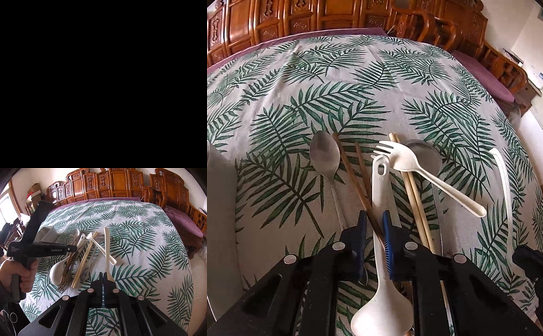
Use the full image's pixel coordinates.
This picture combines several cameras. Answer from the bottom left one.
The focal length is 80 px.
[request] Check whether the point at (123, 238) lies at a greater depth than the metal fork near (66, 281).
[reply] yes
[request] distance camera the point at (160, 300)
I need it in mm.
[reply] 115 mm
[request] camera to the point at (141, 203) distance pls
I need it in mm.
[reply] 414 mm
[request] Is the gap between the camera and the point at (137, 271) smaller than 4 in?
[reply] no
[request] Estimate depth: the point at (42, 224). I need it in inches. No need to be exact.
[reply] 20 in
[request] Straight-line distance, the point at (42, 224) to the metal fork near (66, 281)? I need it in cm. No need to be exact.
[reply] 64 cm
